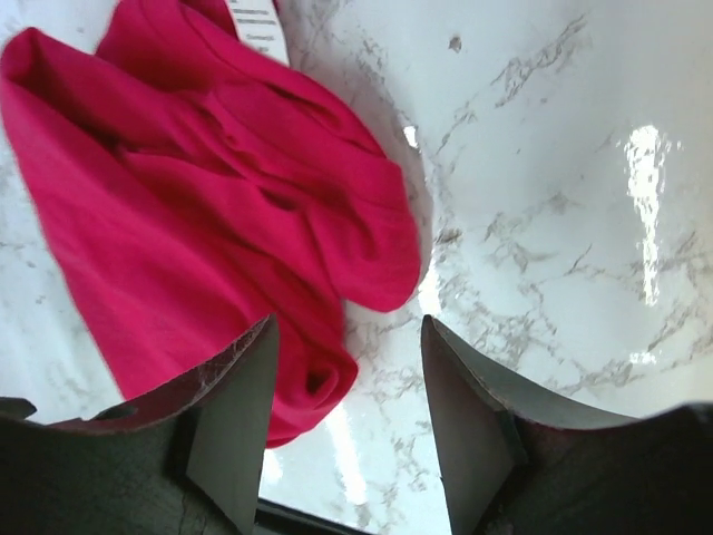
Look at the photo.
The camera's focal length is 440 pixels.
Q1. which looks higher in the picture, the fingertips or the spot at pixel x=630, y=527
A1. the fingertips

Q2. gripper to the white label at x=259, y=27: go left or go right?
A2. left

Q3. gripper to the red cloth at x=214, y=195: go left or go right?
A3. left

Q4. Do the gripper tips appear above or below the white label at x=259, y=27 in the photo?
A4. below

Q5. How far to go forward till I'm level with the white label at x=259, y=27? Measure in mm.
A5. 112

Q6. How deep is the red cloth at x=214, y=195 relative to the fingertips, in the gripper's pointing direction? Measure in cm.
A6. 8

